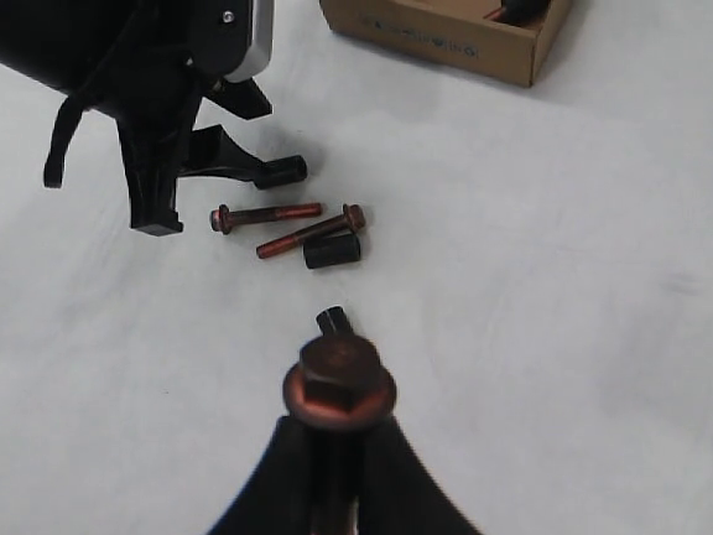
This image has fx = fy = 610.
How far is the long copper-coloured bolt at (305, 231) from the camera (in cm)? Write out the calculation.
True size: about 6.5 cm
Edge pixels: (267, 243), (363, 214)
Size in pixels = sqrt((363 - 267)^2 + (243 - 214)^2) = 100 px
Distance = focal length * true size / size in pixels = 610 * 6.5 / 100 = 39.6 cm
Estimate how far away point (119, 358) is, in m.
0.40
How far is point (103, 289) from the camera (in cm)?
41.7
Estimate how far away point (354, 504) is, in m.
0.11
